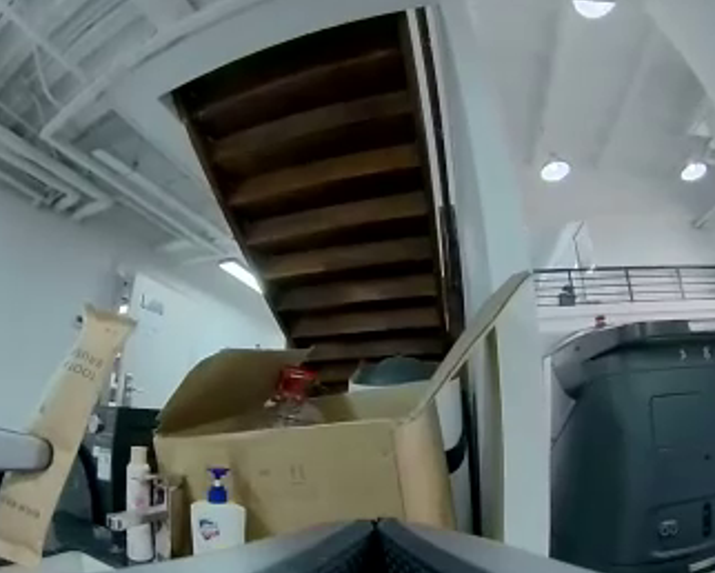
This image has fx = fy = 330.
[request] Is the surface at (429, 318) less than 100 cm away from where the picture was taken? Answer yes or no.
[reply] no
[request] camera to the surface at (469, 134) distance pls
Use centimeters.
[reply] From the lens, the surface at (469, 134) is about 88.5 cm away.
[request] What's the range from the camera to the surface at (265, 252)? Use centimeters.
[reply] The photo places the surface at (265, 252) at a depth of 228.4 cm.
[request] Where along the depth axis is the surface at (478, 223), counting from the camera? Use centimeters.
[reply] Measured from the camera, the surface at (478, 223) is 86.0 cm away.
